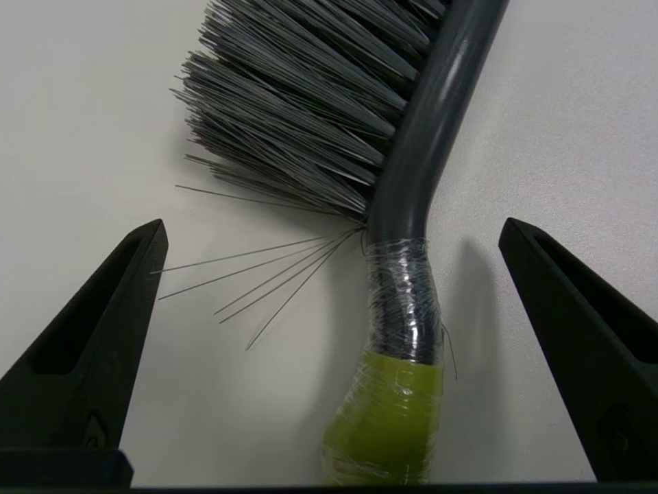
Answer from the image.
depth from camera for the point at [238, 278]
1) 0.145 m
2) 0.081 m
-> 1
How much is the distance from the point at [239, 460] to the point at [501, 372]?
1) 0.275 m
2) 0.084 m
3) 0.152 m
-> 2
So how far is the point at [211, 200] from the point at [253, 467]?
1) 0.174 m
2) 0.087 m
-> 2
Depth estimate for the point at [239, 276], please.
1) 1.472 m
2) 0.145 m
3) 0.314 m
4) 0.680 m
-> 2
